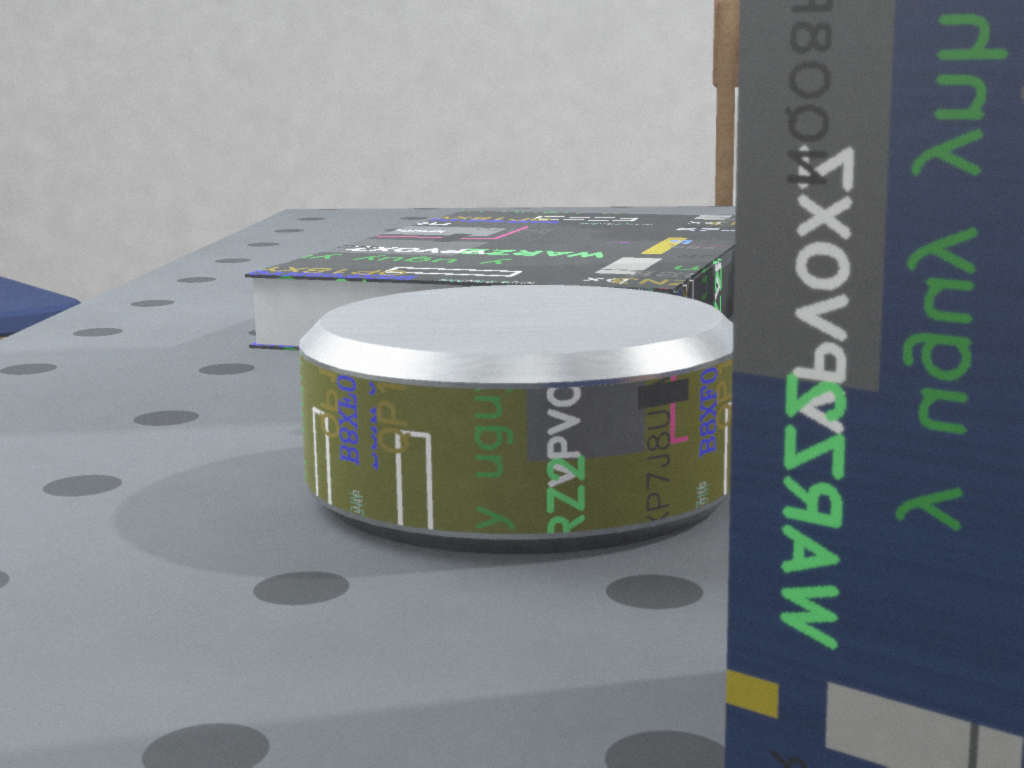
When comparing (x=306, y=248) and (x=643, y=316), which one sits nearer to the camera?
(x=643, y=316)

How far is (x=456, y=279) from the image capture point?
41.1cm

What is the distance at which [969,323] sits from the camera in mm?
128

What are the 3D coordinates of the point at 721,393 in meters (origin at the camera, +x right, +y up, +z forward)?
(0.037, -0.002, 0.257)

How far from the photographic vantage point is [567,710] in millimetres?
188

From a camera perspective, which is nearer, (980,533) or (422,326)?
(980,533)

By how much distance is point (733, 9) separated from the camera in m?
2.171

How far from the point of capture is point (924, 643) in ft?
0.447

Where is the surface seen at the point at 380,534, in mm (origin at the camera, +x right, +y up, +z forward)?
(-23, -27, 256)

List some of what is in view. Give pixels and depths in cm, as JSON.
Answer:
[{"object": "can", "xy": [518, 416], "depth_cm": 23.9}]

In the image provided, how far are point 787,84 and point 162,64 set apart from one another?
13.172ft

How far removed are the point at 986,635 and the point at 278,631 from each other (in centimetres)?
11.5

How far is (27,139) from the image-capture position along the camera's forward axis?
13.209 feet

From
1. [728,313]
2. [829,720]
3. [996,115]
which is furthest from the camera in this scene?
[728,313]

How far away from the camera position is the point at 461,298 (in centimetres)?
29.8

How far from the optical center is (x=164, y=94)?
12.973 feet

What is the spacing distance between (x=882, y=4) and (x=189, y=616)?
143mm
